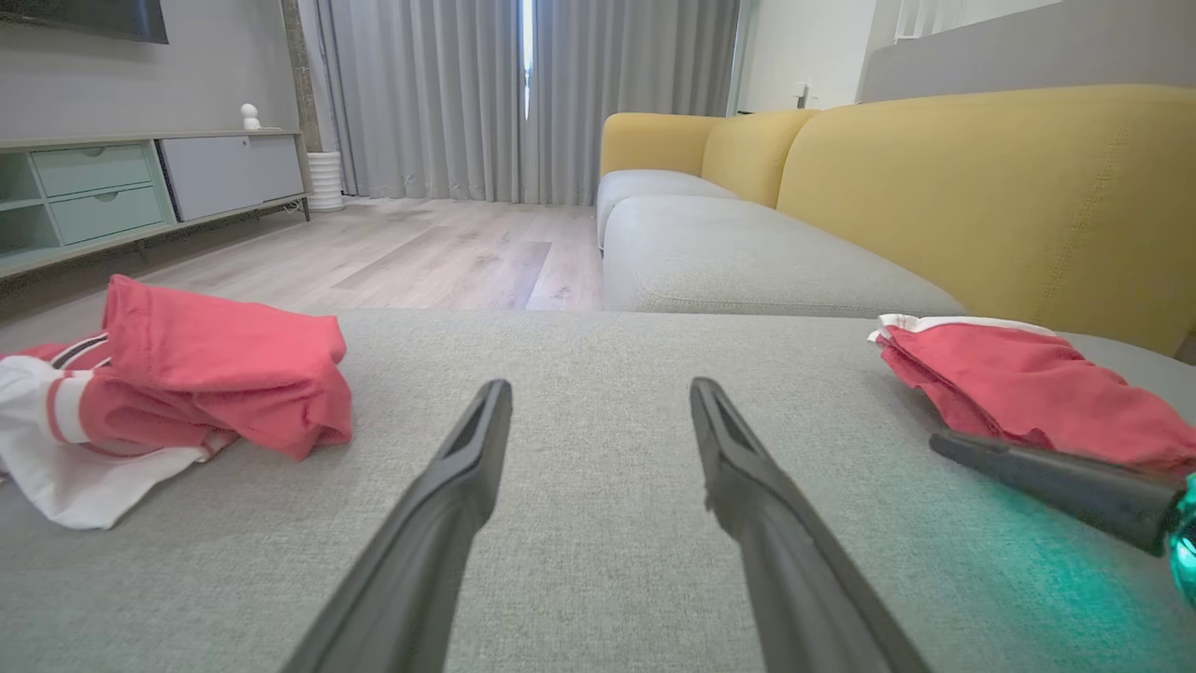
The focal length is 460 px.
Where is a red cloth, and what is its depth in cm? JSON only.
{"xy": [1015, 389], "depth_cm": 25.3}
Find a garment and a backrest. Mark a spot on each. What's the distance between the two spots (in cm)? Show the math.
Garment: pixel (206, 370), depth ≈ 21.9 cm
Backrest: pixel (1015, 190), depth ≈ 69.5 cm
Offset in the image plane ≈ 89.5 cm
Depth offset = 69.5 − 21.9 = 47.6 cm
Straight-line distance = √(offset in the image plane² + depth offset²) = √(89.5² + 47.6²) = 101.4 cm
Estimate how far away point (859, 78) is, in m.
1.656
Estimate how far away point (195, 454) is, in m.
0.248
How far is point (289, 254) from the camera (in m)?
2.006
